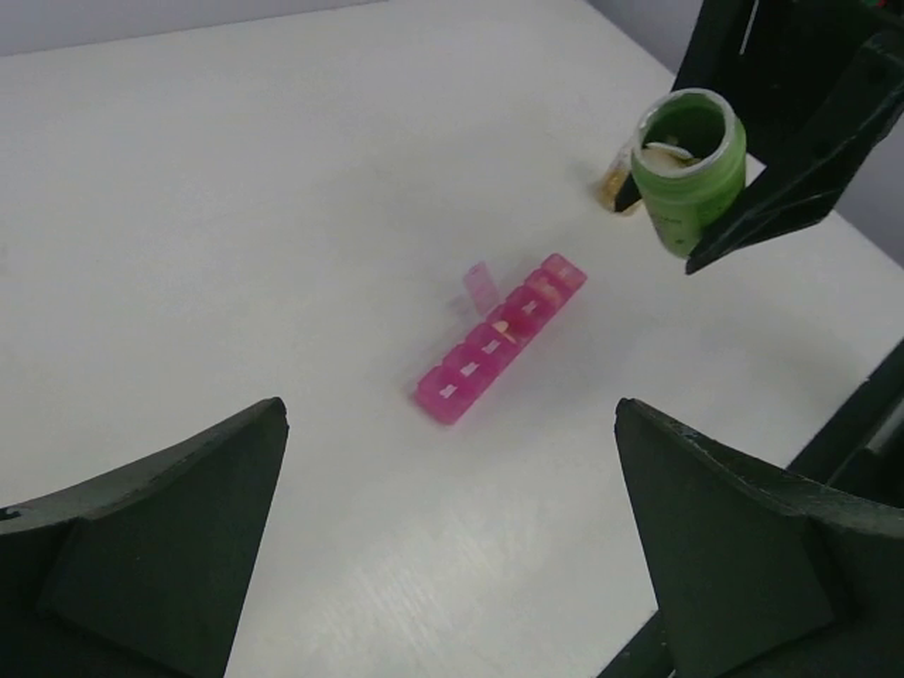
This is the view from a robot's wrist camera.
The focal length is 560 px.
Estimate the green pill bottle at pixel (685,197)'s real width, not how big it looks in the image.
5.8 cm or so.
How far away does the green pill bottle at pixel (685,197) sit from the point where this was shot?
25.1 cm from the camera.
